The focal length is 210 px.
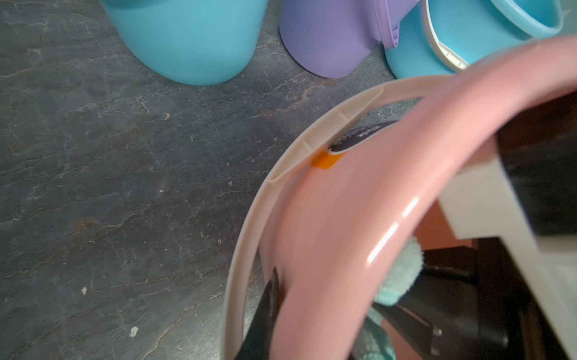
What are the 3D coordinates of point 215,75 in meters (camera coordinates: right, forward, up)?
(-0.095, 0.277, 0.127)

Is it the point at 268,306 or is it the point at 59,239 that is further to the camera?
the point at 59,239

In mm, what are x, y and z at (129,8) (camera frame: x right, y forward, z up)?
(-134, 180, 135)

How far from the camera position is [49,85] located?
9.53 inches

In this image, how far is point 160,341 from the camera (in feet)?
0.709

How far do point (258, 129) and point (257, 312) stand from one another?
259 mm

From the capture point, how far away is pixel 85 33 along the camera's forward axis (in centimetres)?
26.8

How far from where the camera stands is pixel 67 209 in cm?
22.0

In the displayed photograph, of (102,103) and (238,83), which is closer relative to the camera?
(102,103)

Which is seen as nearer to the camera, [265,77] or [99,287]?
[99,287]

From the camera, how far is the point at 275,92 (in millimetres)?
332

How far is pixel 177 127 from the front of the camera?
0.273 m

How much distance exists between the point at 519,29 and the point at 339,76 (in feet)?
0.818

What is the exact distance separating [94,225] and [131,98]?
0.145 meters

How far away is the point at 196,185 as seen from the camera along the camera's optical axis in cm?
26.2

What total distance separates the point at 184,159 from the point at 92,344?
18.7 centimetres

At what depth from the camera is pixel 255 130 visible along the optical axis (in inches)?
11.98

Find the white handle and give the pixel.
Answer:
(251, 243)
